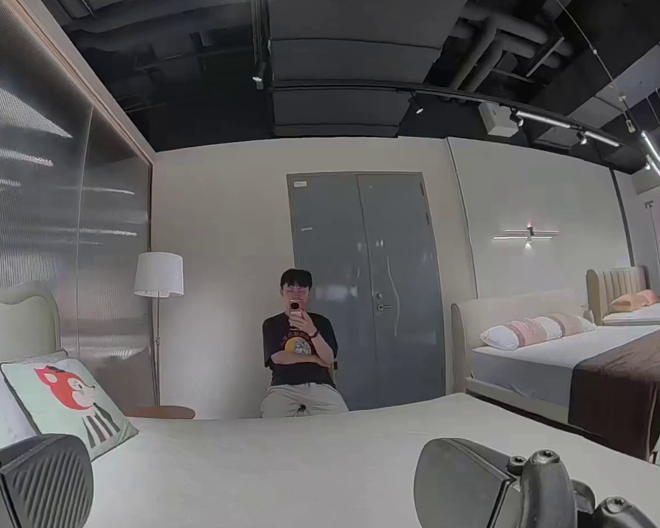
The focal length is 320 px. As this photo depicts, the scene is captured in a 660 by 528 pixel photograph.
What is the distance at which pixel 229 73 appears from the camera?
3.108 metres

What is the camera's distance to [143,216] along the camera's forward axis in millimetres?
2616

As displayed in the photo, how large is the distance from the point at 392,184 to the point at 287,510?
3.107 metres

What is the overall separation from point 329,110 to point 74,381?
114.24 inches

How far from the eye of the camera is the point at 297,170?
311.1 centimetres

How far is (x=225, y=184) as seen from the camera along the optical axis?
2968mm

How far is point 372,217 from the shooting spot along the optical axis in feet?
10.333

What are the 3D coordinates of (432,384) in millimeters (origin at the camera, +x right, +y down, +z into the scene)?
(1066, 1157, 2980)

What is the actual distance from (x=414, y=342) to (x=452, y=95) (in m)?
2.348

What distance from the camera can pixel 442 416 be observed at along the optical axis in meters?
1.109

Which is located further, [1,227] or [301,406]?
[301,406]

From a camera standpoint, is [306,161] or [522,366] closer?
[522,366]

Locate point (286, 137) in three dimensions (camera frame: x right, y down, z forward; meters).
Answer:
(-0.408, -1.313, 3.159)

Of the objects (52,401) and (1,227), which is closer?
(52,401)

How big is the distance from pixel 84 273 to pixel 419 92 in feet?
9.825

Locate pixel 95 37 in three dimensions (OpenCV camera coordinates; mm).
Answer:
(-1971, -2198, 1918)

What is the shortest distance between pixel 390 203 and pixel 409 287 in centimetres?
85.5

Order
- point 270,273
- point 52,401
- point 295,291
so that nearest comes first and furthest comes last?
point 52,401 < point 295,291 < point 270,273

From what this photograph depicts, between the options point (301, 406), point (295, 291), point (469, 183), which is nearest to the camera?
point (301, 406)

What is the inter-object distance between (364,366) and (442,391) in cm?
89.8

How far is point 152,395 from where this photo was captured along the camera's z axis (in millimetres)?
2251

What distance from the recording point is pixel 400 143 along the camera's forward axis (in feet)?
11.058

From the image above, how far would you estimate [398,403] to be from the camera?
113.80 inches
